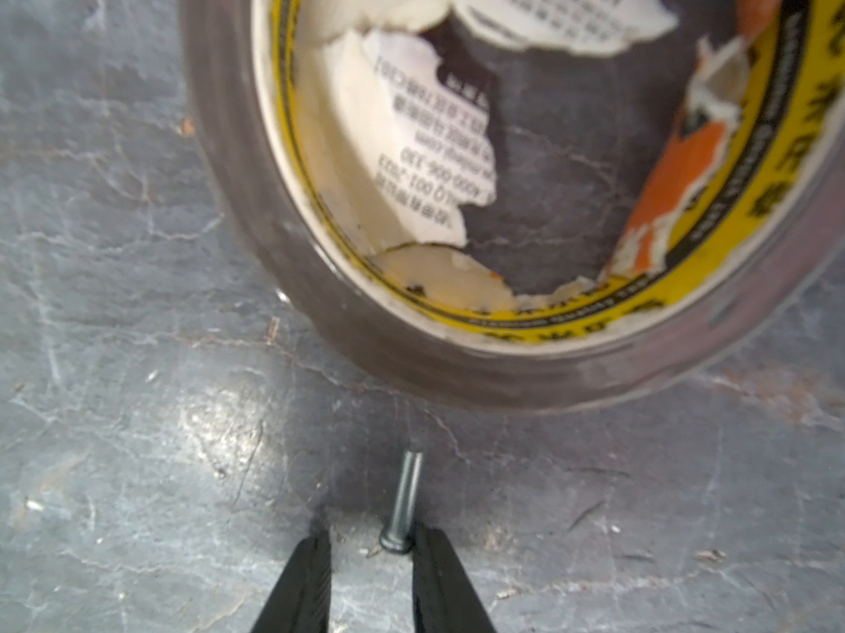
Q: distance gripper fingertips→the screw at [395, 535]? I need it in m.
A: 0.008 metres
